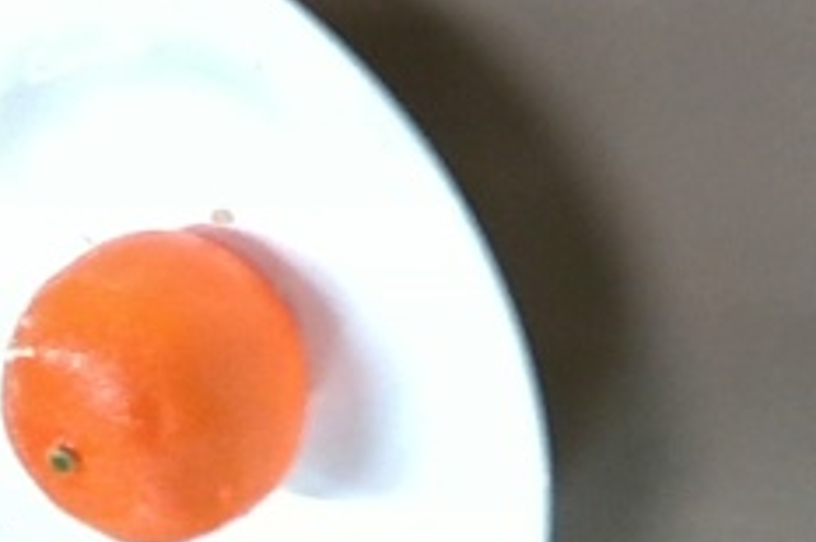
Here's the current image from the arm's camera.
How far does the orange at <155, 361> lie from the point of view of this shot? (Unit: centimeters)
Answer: 28.1
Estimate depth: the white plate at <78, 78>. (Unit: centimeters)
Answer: 32.3
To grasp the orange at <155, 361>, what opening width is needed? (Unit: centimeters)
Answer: 6.6
